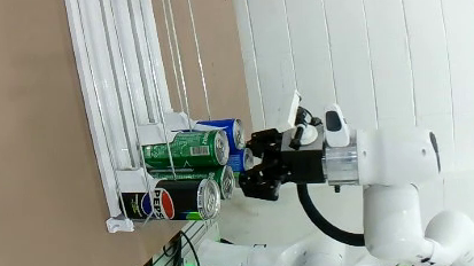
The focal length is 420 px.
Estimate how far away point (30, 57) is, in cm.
44.9
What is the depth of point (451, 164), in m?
1.749
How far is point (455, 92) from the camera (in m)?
1.671
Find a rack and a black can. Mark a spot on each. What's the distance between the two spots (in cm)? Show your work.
Rack: at (130, 114), depth ~ 62.0 cm
Black can: at (179, 200), depth ~ 53.1 cm
Offset in the image plane ~ 14.4 cm
Depth offset = 62.0 - 53.1 = 8.9 cm
Straight-line distance = sqrt(offset in the image plane**2 + depth offset**2) = sqrt(14.4**2 + 8.9**2) = 16.9 cm
